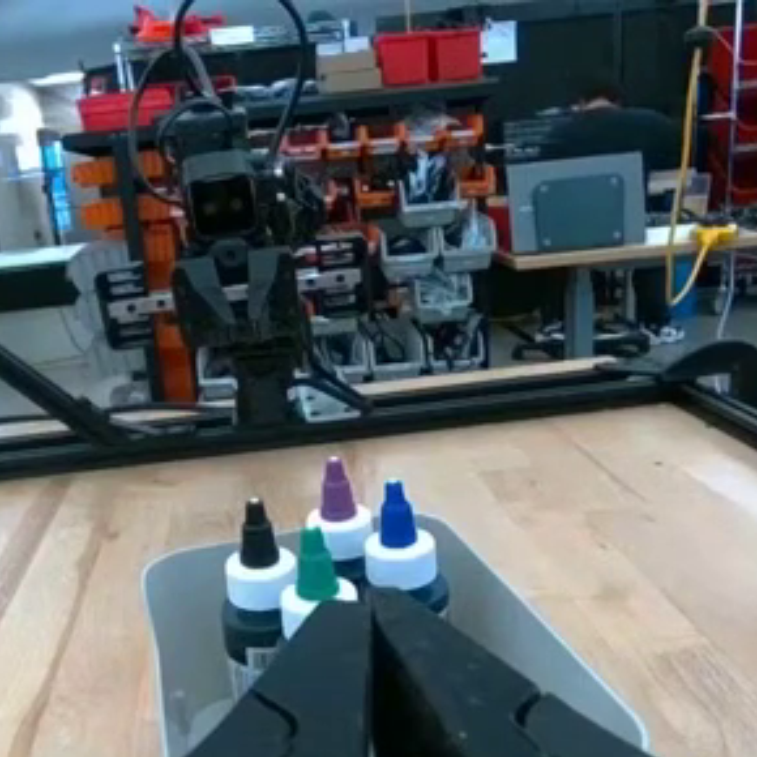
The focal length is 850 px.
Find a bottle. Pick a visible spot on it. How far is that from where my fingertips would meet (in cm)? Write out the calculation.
Where the fingertips would meet: pixel (364, 618), depth ≈ 10.9 cm
Bottle: pixel (403, 546), depth ≈ 32.3 cm
Ahead = object depth - fingertip depth = 32.3 - 10.9 = 21.4 cm
Right of the fingertips ≈ 3.5 cm
Down from the fingertips ≈ 0.9 cm
Distance = sqrt(ahead^2 + right^2 + down^2) = sqrt(21.4^2 + 3.5^2 + 0.9^2) = 21.7 cm
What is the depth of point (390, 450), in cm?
71.2
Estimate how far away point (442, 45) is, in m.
2.118
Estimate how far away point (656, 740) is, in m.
0.350
